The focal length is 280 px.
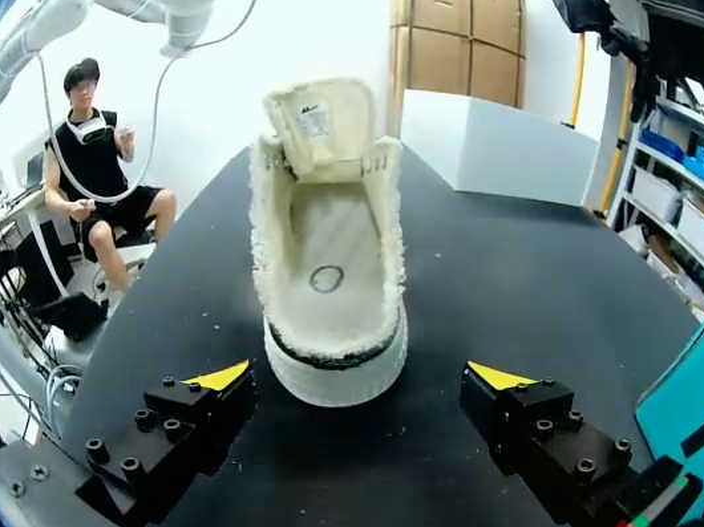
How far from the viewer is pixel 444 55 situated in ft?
3.632

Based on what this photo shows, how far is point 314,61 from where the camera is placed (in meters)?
1.201

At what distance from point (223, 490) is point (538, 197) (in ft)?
1.735

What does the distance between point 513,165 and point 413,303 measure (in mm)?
318

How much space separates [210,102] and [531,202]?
1.616 metres

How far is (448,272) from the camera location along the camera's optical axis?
0.723ft

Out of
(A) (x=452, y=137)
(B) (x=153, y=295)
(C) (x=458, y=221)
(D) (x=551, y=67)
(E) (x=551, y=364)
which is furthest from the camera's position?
(D) (x=551, y=67)

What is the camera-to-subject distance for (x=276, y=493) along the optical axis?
8.8 cm

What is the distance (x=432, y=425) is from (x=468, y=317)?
0.279 ft

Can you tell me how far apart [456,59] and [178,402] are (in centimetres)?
165.2

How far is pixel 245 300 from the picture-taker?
0.187m

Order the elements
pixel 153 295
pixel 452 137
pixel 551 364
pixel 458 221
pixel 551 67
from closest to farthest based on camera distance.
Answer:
pixel 551 364 < pixel 153 295 < pixel 458 221 < pixel 452 137 < pixel 551 67

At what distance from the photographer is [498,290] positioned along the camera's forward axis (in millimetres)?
203

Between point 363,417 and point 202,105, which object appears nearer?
point 363,417

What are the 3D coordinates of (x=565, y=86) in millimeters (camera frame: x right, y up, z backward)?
(1246, 1059, -1040)

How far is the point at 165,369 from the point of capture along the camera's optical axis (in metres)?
0.133

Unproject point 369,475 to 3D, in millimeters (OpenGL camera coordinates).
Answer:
(7, -93, -97)

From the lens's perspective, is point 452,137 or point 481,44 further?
point 481,44

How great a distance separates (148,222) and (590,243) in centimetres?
166.1

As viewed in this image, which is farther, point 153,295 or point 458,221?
point 458,221

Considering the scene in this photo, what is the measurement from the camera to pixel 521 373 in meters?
0.139

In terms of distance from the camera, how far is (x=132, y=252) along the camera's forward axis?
4.977ft

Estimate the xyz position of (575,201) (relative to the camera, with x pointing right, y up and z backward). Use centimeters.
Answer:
(41.9, 12.1, -39.4)
